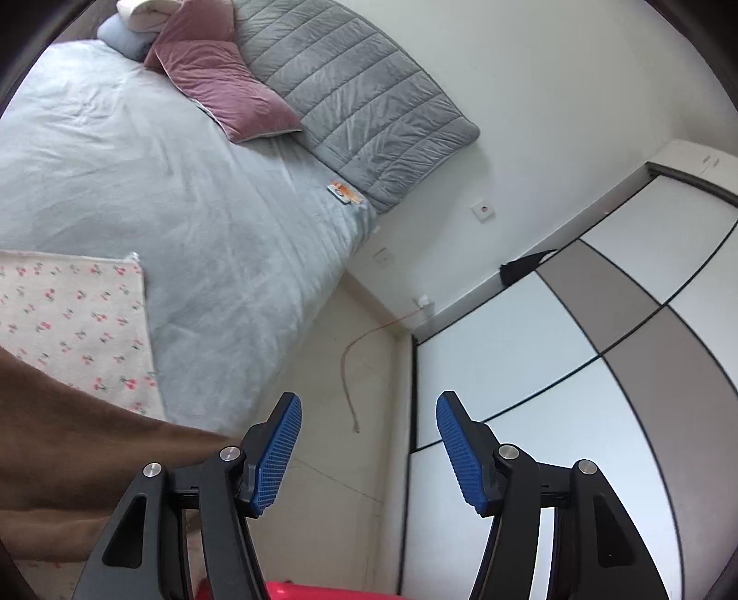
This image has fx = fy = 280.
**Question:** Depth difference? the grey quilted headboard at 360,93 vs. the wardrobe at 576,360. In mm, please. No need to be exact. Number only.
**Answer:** 122

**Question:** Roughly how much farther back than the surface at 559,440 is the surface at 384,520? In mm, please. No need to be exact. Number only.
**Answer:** 263

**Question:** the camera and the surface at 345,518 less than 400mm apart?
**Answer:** no

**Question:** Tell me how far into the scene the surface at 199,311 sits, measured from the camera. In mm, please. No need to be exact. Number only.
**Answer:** 331

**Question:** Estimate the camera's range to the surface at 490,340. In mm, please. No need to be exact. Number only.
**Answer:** 1141

